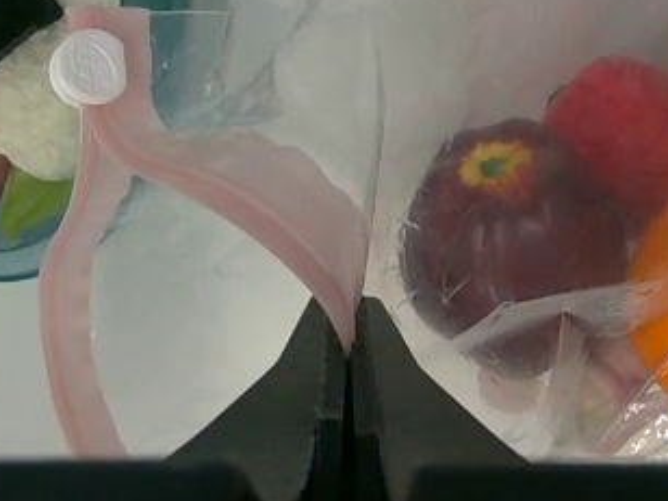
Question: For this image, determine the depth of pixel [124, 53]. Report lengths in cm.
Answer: 16.4

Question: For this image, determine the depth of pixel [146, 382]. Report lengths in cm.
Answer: 45.9

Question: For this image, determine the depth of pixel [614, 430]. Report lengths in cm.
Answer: 30.9

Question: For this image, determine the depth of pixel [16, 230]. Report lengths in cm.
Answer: 40.7

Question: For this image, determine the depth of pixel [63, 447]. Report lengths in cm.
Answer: 48.2

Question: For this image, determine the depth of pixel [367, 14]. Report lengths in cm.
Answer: 38.9

